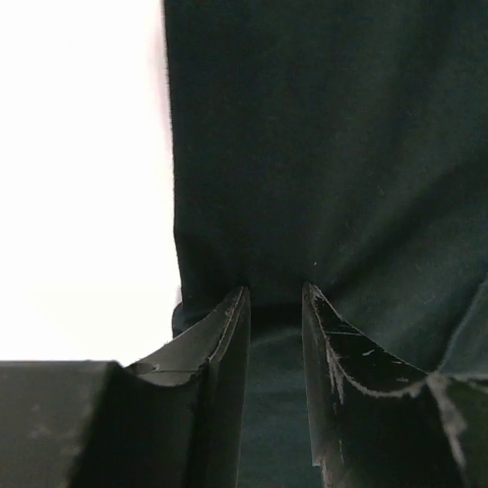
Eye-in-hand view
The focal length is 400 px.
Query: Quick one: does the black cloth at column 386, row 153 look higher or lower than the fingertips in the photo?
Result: Higher
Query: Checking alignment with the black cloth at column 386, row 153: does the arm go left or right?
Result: Right
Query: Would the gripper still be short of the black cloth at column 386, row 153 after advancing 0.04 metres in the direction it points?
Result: Nope
